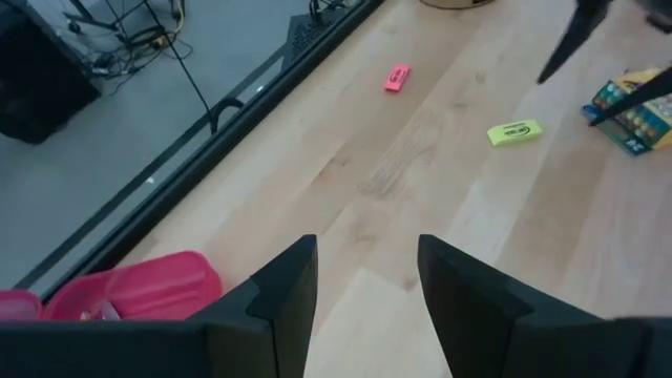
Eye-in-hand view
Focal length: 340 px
How deep is the yellow eraser at (517, 131) relative to the fingertips, in the gripper's pointing direction (mm)? Return JSON. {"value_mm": 249}
Which ways, and how much each, should the gripper shift so its fingertips land on the pink eraser at (400, 72) (mm)? Return JSON. Positive means left and up and forward. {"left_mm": -65, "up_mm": 51, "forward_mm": 348}
How much do the fingers need to go left or right to get in line with the yellow eraser at (517, 131) (mm)? Return JSON. Count left as positive. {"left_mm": -171}
